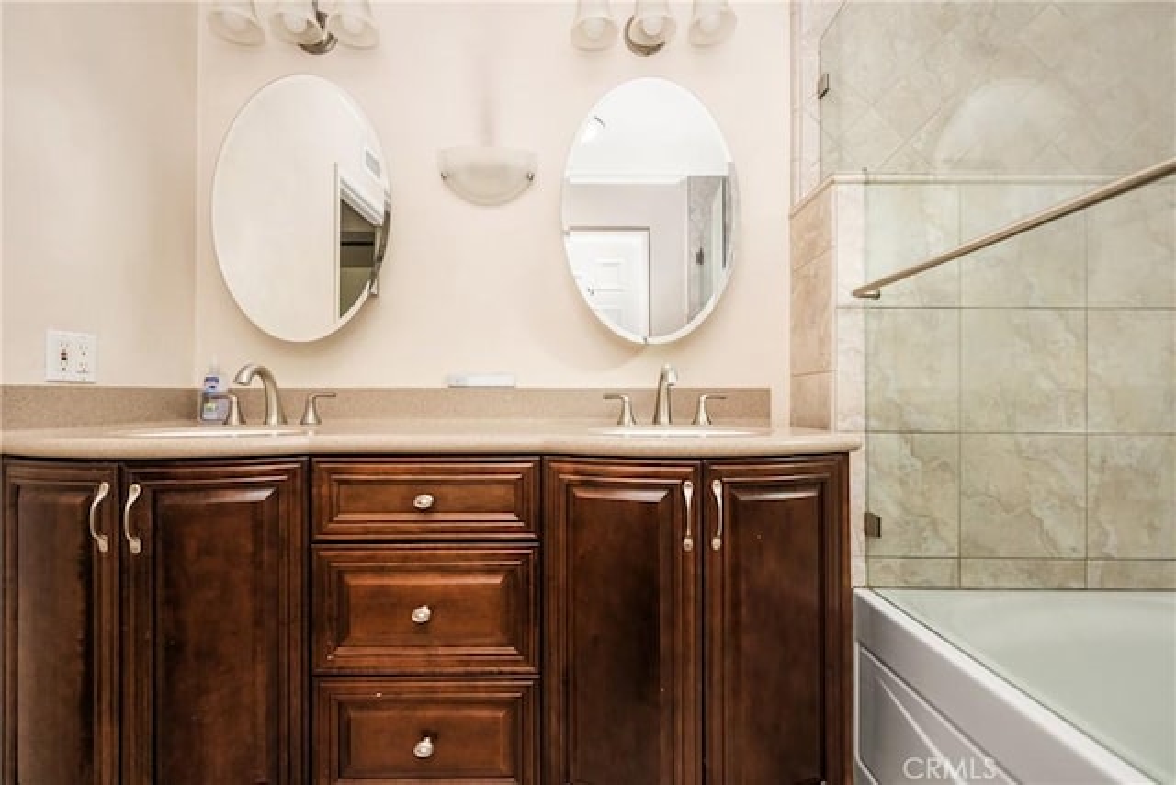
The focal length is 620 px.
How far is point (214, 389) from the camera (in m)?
1.650
